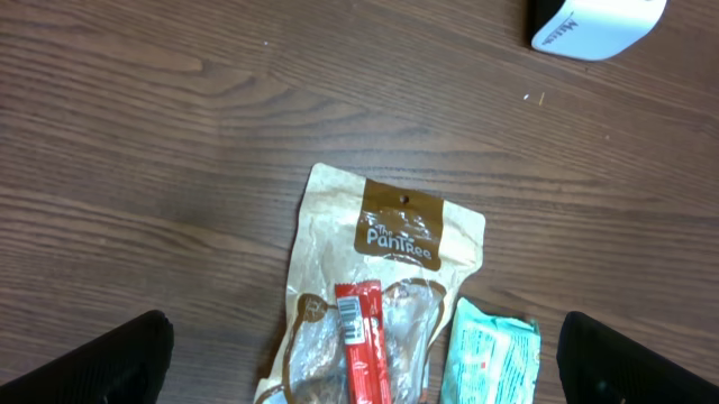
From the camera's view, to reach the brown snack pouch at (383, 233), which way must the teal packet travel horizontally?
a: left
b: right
a
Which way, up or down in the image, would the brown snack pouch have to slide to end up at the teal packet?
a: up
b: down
b
